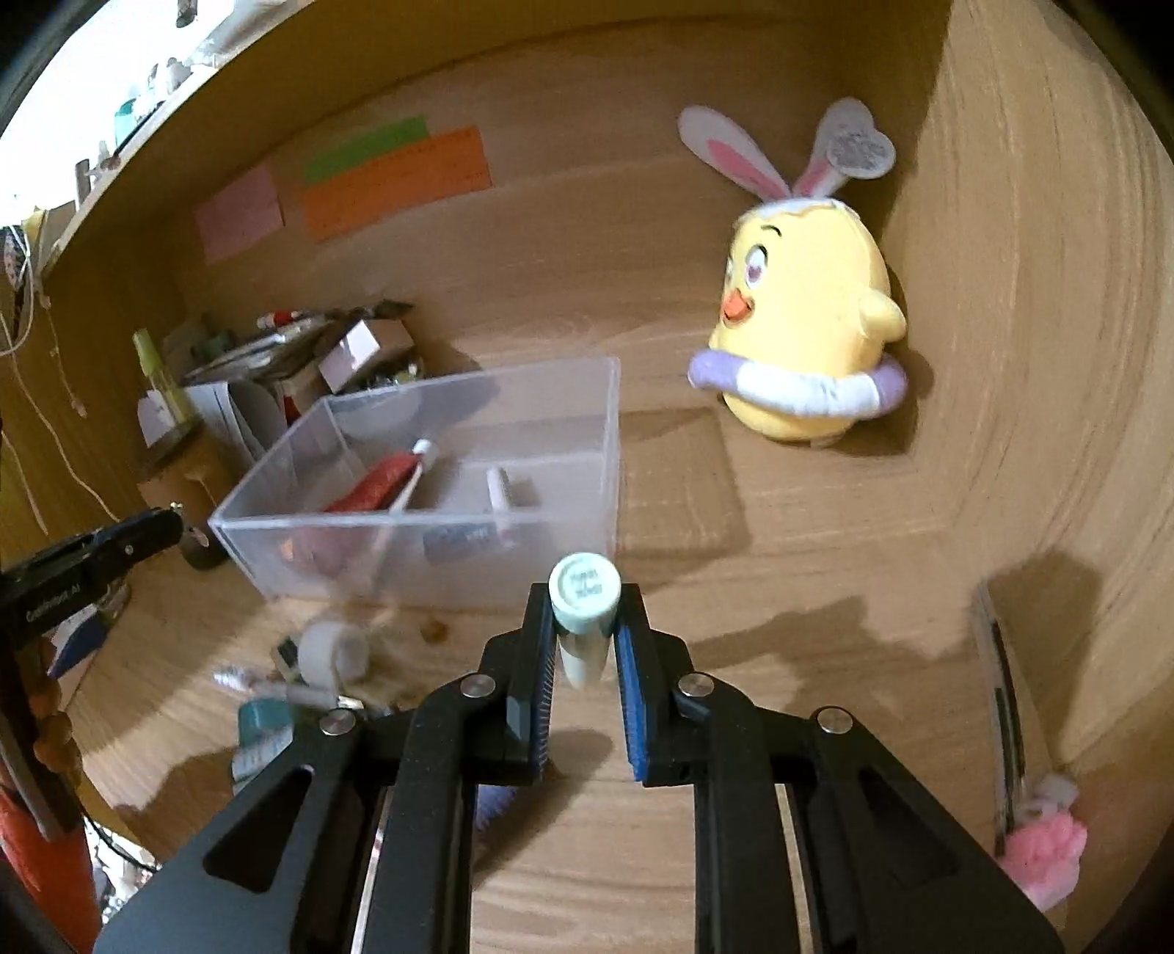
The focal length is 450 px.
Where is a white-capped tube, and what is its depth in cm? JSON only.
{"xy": [585, 581], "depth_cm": 10.3}
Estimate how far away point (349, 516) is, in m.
0.21
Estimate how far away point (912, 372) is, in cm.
25.8
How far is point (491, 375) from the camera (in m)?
0.32
